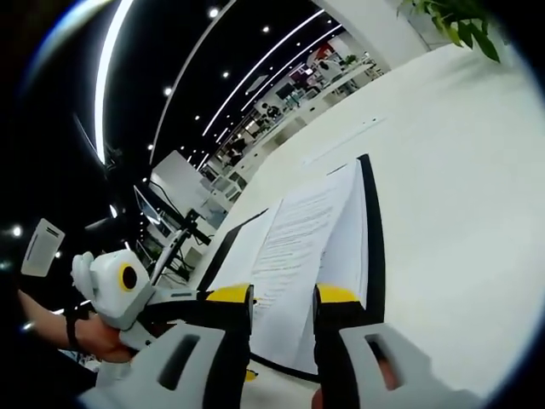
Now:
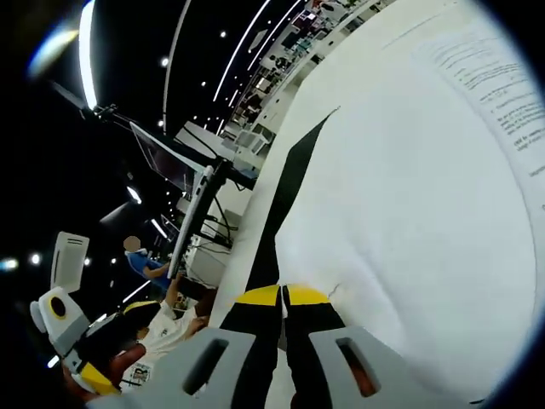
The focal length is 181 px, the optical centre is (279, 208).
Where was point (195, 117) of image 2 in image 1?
[182, 147]
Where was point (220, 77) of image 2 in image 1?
[213, 114]
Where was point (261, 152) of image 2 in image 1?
[233, 200]
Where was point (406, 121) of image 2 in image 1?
[249, 250]
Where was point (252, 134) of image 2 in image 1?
[228, 180]
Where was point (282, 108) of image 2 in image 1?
[257, 164]
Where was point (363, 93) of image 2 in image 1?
[259, 217]
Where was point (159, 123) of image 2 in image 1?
[149, 147]
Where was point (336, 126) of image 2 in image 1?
[242, 233]
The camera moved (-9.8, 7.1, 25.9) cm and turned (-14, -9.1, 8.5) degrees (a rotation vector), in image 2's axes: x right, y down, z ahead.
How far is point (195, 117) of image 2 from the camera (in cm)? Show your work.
In image 1: (182, 147)
Lens distortion: too large to triangulate
Depth by eye ≈ 443.7 cm
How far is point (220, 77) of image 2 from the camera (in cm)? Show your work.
In image 1: (213, 114)
Lens distortion: too large to triangulate
Depth by eye ≈ 400.4 cm
